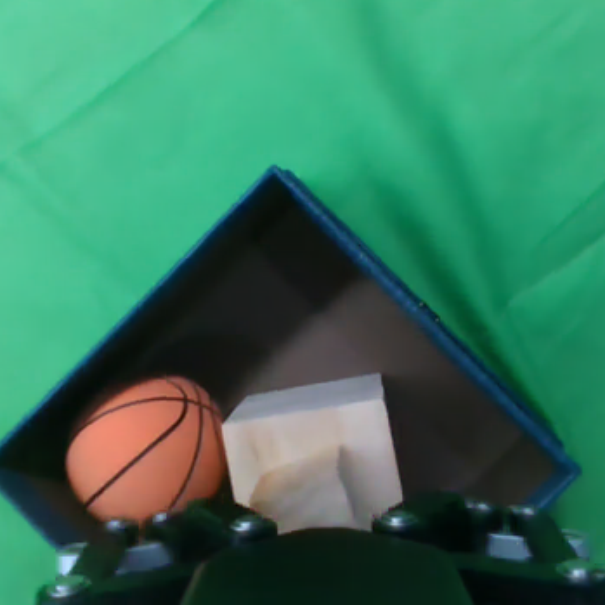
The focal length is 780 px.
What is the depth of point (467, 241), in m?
0.331
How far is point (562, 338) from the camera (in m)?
0.332
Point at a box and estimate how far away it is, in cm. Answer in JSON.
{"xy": [281, 311], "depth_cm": 33.1}
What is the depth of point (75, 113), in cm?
33.4
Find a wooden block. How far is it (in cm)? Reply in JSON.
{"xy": [307, 432], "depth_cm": 27.1}
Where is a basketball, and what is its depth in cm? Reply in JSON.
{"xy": [146, 451], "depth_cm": 27.5}
